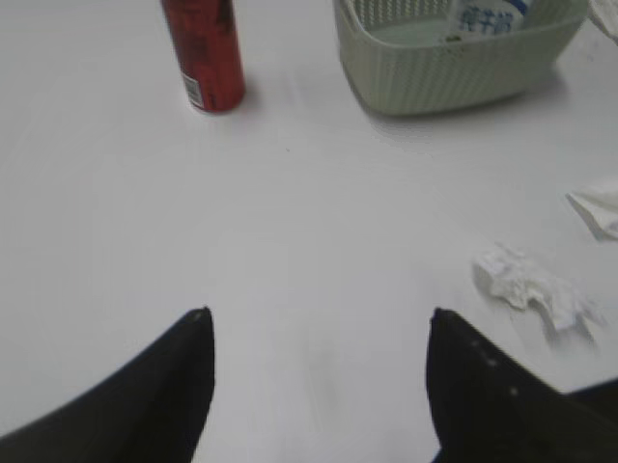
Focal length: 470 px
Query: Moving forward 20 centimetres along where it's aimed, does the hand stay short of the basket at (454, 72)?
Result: yes
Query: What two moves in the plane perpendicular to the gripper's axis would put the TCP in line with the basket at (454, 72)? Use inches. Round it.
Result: right: 4 inches, up: 2 inches
